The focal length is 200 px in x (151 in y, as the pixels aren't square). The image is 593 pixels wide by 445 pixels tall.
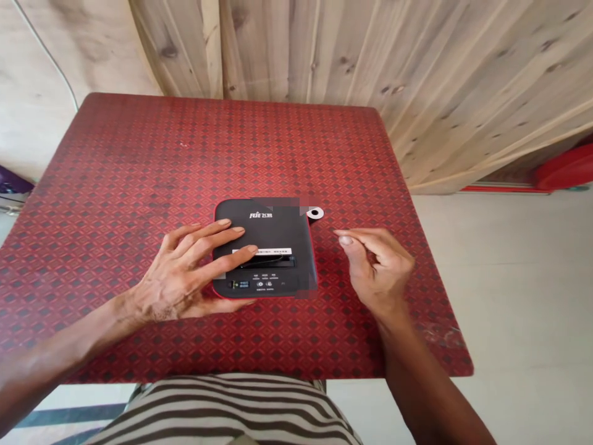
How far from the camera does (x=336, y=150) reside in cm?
47.2

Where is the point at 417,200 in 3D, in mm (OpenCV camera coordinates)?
(804, -202, 1591)

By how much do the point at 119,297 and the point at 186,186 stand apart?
0.845 ft

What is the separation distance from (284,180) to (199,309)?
324 millimetres

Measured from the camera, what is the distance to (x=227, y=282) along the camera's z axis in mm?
209

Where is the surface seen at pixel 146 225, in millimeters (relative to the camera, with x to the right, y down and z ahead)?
(-257, 8, 295)

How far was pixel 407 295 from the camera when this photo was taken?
1.247 ft

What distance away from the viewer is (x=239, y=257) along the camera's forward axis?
0.204m

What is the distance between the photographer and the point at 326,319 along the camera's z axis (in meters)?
0.321

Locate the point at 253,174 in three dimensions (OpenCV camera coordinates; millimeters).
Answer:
(-87, -128, 391)

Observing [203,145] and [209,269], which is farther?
[203,145]

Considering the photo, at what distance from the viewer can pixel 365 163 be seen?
1.563 feet

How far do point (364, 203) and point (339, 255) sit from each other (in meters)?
0.215

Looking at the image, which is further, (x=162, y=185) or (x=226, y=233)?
(x=162, y=185)

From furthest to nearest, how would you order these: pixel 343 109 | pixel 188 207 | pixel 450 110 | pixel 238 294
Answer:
1. pixel 450 110
2. pixel 343 109
3. pixel 188 207
4. pixel 238 294

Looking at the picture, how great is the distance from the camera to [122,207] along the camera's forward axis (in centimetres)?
29.4

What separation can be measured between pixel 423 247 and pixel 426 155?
85.1cm

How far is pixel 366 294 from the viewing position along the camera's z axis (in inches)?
10.68

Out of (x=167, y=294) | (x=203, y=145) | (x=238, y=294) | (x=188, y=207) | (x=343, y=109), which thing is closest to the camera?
(x=167, y=294)

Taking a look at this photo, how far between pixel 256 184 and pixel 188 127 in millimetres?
244

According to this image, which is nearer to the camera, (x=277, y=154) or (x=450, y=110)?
(x=277, y=154)

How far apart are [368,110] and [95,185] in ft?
2.182

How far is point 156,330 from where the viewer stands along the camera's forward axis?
244mm
